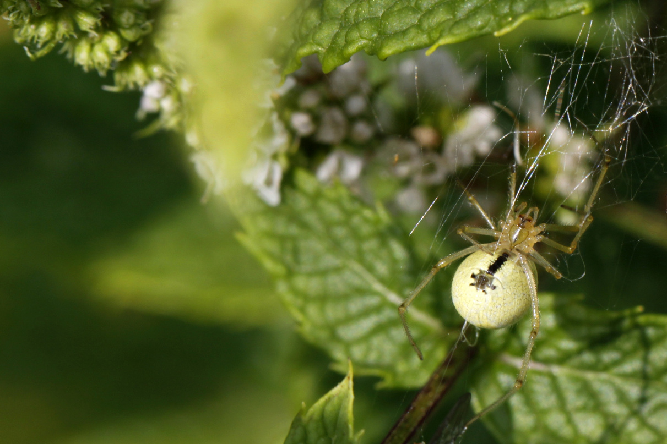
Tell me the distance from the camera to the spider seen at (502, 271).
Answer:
4.8 cm
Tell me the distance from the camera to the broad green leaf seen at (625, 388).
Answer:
5.2 cm
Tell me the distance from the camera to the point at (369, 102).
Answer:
5.5 cm
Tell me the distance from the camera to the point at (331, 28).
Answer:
4.7 cm
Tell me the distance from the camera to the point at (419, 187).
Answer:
5.7 cm
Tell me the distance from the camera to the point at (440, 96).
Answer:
5.6 cm
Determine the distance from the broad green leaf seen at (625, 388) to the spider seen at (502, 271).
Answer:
0.9 cm
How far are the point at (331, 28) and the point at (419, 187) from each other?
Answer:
1.2 cm
